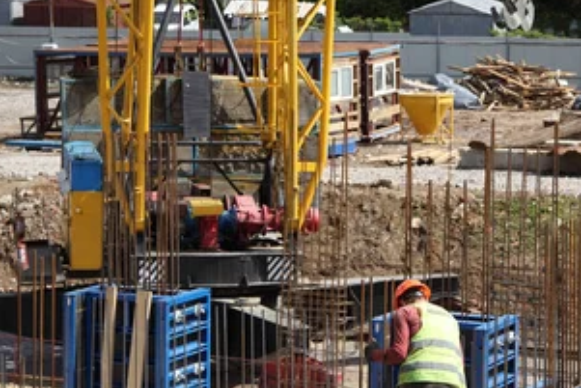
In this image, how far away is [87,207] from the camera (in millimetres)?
16743

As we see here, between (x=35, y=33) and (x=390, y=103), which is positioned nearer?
(x=390, y=103)

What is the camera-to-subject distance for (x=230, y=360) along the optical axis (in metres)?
16.2

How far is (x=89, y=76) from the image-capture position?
20.5 m

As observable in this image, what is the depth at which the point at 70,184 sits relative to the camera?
1678cm

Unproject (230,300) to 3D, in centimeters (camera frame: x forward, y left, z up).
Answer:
(1689, 58, -103)

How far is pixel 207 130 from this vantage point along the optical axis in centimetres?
1710

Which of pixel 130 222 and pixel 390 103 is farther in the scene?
pixel 390 103

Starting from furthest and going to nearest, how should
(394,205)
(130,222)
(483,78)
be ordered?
(483,78)
(394,205)
(130,222)

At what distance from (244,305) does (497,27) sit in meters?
27.1

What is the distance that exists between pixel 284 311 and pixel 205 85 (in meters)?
2.39

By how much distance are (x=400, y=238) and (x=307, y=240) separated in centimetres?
490

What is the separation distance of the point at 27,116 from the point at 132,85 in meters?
17.1

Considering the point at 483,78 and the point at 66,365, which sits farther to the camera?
the point at 483,78

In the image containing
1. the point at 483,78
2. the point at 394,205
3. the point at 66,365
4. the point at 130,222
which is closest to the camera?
the point at 66,365

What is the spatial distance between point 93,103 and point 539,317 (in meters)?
8.70

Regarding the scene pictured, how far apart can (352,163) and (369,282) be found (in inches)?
413

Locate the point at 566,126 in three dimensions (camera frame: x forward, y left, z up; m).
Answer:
(31.00, -4.94, 1.21)

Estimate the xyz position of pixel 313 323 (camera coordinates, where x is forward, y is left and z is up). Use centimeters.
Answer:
(1732, -23, -128)

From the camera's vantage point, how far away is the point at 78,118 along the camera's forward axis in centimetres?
2039

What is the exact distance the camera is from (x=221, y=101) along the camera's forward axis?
17514 mm

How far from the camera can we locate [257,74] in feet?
57.8

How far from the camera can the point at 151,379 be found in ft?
37.4
